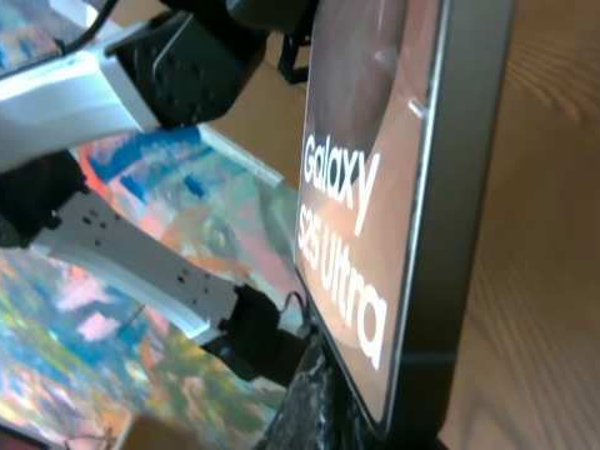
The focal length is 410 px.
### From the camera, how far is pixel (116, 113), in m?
0.284

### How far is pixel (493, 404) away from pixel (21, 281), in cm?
138.4

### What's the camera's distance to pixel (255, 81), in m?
0.912

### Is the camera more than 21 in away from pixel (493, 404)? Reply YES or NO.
NO.

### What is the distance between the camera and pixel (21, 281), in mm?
1278

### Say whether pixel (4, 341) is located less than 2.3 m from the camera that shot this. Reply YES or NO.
YES.

